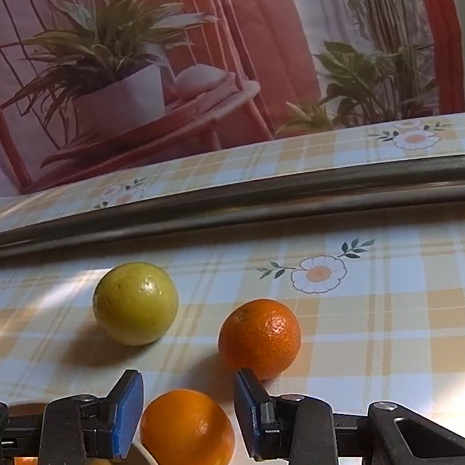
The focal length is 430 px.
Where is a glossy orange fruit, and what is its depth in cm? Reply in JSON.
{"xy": [260, 336], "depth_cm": 17.8}
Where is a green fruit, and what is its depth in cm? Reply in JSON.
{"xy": [134, 303], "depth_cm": 21.9}
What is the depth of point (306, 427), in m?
0.083
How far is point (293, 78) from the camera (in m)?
0.662
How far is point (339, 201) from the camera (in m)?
0.241
